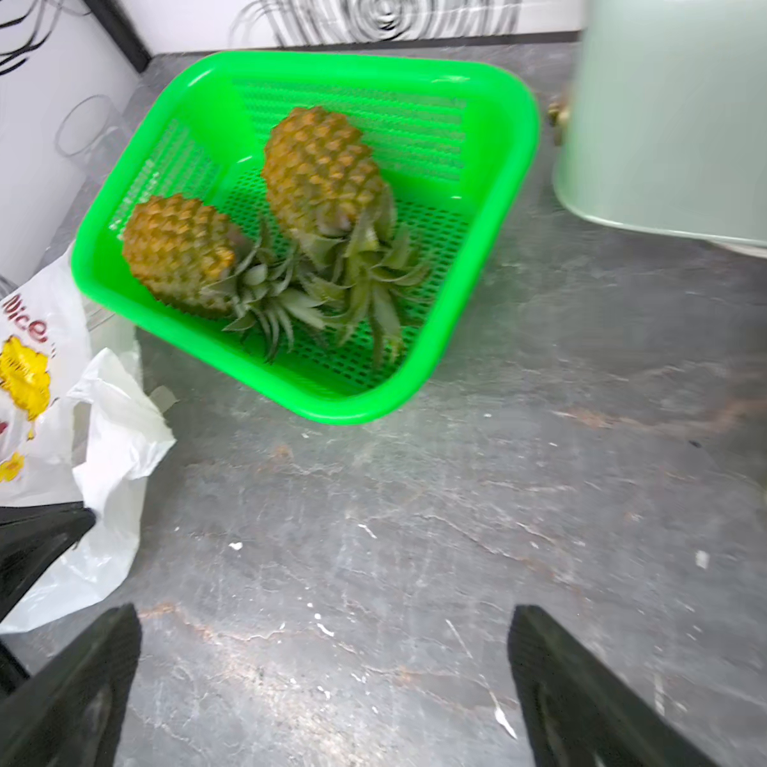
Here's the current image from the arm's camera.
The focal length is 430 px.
(1) After a vertical flip of this frame, where would the pineapple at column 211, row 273 appear: right or left?
Options: right | left
Solution: left
(2) If only the gripper can be moved, which way, right or left, should it go in the camera image to line up with the pineapple?
Options: right | left
Solution: left
